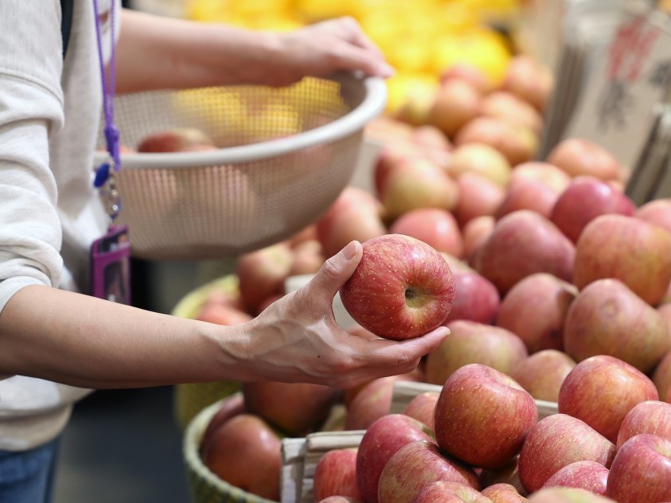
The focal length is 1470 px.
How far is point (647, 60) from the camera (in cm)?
172.6
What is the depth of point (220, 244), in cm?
136.5
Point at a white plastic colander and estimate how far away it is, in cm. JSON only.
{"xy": [245, 165], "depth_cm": 129.3}
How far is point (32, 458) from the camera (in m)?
1.258
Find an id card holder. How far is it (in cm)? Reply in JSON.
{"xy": [112, 265], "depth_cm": 123.2}
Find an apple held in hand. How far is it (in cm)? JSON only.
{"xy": [399, 288], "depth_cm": 105.2}
